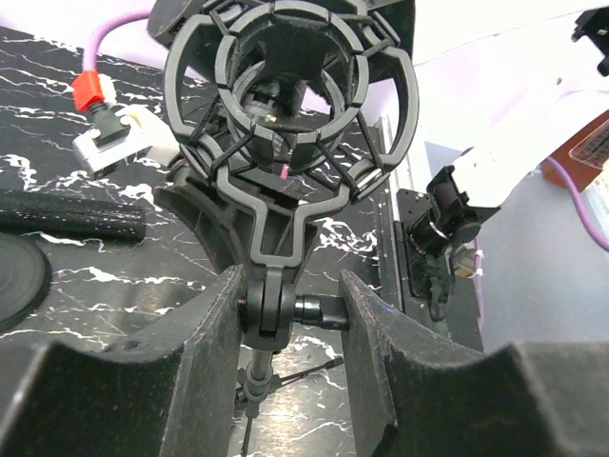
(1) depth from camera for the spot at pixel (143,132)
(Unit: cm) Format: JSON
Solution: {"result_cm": 23.4}
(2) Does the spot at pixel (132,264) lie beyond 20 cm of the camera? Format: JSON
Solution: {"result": true}
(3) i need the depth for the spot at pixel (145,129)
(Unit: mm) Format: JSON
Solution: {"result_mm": 234}
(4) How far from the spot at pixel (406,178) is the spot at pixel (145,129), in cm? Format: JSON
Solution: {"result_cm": 53.3}
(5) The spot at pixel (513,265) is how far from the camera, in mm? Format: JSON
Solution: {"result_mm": 641}
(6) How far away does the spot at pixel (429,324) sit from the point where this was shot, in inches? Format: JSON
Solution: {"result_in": 20.7}
